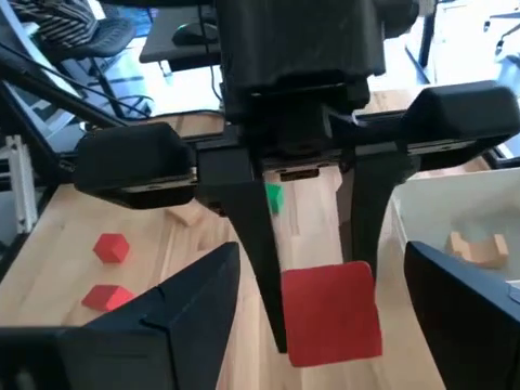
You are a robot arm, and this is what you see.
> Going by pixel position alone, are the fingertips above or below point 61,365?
above
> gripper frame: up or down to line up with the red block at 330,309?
down
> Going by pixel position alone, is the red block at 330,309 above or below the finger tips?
below
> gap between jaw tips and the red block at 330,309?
approx. 0.026 m
